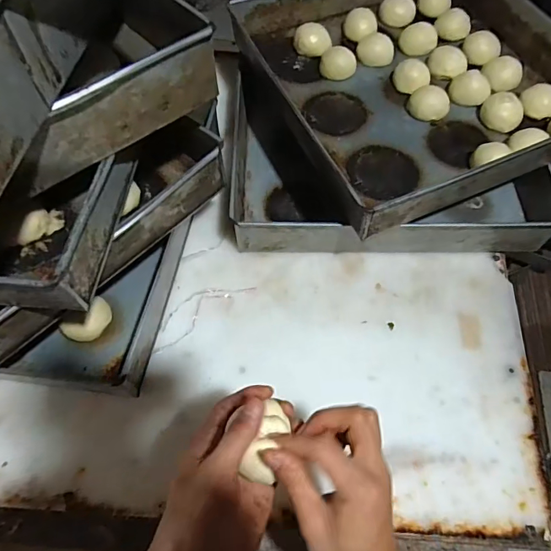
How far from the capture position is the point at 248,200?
0.611 meters

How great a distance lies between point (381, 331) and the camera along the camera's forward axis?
516 millimetres

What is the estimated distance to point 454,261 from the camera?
555 millimetres

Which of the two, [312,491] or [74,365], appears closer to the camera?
[312,491]

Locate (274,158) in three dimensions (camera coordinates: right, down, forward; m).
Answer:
(0.000, -0.171, 0.638)

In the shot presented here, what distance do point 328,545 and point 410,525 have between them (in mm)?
187

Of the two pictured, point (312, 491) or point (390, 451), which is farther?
point (390, 451)

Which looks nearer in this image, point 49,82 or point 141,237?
point 49,82

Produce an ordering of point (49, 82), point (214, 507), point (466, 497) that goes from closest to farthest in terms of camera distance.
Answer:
1. point (214, 507)
2. point (49, 82)
3. point (466, 497)

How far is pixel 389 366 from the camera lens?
49.5 cm

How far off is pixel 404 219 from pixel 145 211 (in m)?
0.282

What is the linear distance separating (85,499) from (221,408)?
0.700 ft

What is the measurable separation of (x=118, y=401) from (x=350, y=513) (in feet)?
0.985

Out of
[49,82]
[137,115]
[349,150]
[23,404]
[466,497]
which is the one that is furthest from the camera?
[349,150]

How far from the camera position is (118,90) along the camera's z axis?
345 millimetres

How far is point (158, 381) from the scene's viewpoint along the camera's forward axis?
49.2 cm

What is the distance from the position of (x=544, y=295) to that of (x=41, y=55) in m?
1.652

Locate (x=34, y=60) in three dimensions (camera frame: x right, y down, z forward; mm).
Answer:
(-152, -137, 290)

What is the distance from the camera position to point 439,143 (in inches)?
22.07

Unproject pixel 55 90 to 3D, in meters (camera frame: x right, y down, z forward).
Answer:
(-0.150, -0.127, 0.311)

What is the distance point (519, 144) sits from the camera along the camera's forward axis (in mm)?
520

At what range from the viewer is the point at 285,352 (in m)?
0.509

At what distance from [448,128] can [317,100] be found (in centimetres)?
18.4
